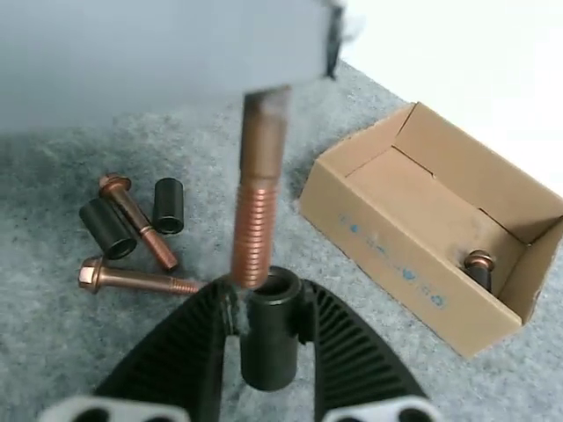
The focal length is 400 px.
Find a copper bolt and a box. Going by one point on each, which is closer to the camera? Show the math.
Copper bolt: pixel (114, 185), depth ≈ 25.9 cm
Box: pixel (409, 195), depth ≈ 36.7 cm
Comparison: 25.9 < 36.7
Closer: copper bolt
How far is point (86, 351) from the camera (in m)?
0.19
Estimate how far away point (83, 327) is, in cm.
20.0
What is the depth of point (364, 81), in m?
0.51
